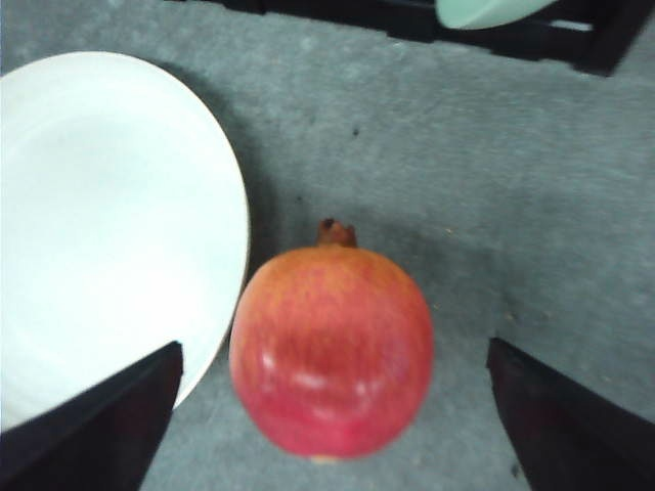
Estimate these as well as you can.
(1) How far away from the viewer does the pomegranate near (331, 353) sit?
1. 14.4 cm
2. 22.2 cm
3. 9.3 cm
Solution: 1.
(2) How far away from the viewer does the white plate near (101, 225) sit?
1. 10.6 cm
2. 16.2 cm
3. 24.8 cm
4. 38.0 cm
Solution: 3.
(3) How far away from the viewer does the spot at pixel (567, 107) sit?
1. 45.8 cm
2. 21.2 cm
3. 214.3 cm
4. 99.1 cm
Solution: 2.
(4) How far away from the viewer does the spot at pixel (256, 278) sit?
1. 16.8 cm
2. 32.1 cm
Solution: 1.
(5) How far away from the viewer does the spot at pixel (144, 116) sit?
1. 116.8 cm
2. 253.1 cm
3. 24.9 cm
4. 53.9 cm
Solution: 3.
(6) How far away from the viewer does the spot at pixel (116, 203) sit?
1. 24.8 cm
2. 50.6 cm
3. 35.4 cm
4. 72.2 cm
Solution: 1.
